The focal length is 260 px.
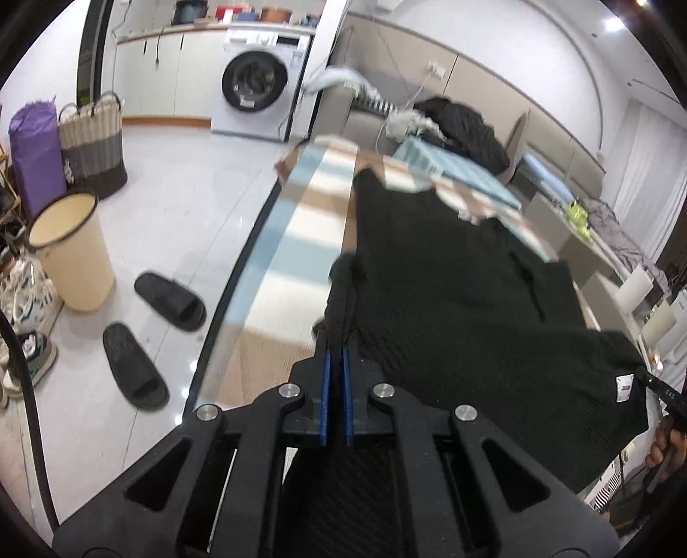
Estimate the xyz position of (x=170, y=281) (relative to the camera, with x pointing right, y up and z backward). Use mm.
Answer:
(-591, -35, -802)

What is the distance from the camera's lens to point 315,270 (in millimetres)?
296

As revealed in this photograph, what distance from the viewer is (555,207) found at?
39.87 inches

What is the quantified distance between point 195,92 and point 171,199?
1.466 metres

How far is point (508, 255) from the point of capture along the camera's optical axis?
1.563ft

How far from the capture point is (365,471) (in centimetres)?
13.1

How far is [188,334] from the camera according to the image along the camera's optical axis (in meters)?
0.737

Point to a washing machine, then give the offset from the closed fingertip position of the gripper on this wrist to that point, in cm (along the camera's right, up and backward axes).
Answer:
(253, 86), offset (-69.4, 156.4, -158.3)

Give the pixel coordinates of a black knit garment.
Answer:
(451, 292)

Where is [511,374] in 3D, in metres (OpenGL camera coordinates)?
(0.190, -0.112, -0.229)

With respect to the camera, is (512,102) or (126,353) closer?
(126,353)

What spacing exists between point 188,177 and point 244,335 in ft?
5.137

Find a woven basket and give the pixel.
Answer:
[92, 142]

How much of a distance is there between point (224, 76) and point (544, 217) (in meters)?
2.441

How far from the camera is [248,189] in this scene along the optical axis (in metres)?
1.423

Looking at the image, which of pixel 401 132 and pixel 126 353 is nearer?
pixel 126 353

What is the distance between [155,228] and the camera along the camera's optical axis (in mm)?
1013

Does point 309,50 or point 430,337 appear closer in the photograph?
point 430,337

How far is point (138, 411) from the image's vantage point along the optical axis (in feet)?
1.647

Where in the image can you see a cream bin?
(73,253)

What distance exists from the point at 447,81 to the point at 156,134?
2841 millimetres
